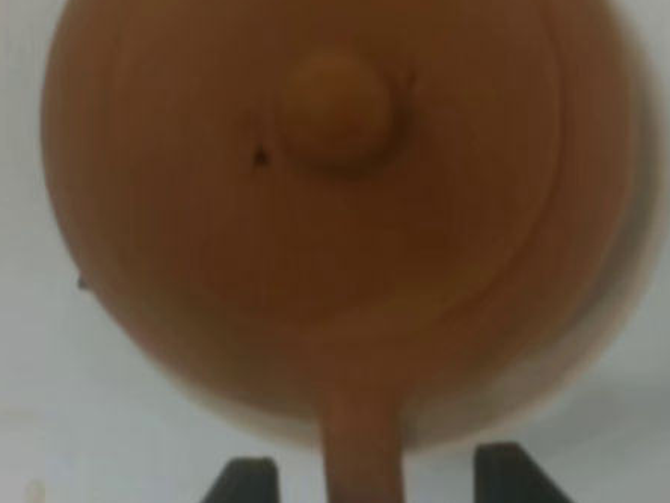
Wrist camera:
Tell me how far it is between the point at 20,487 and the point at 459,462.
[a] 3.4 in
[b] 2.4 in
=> a
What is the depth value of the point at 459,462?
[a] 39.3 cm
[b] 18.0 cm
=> b
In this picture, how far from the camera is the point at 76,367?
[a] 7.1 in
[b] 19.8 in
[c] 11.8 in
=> a
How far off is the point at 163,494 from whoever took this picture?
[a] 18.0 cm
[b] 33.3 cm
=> a
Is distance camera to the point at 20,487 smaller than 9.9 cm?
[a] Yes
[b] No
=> b
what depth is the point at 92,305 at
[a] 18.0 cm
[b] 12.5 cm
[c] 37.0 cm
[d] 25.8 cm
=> a
